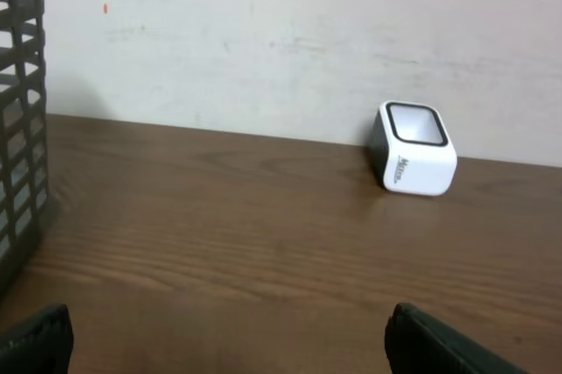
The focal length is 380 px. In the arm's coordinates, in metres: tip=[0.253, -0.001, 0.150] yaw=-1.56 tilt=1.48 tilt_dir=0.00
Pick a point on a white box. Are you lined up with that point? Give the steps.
White box: pixel (412, 149)
Spot straight below the gripper: below the image
Gap right in the image ≈ 0.241 m
Gap up in the image ≈ 0.361 m
Image right, in the arm's axes = (cos(yaw), sin(yaw)) = (cos(-1.56), sin(-1.56)) = (0.011, -1.000)
Image up, in the arm's axes = (-sin(yaw), cos(yaw)) = (1.000, 0.011)
Move = gap right * image right + gap up * image up = 0.241 * (0.011, -1.000) + 0.361 * (1.000, 0.011) = (0.364, -0.237) m
Target = tip + move = (0.253, -0.001) + (0.364, -0.237) = (0.617, -0.238) m
Length of the move = sqrt(0.364^2 + (-0.237)^2) = 0.434 m
Lined up (within 0.02 m)? 0.434 >= 0.02, so no
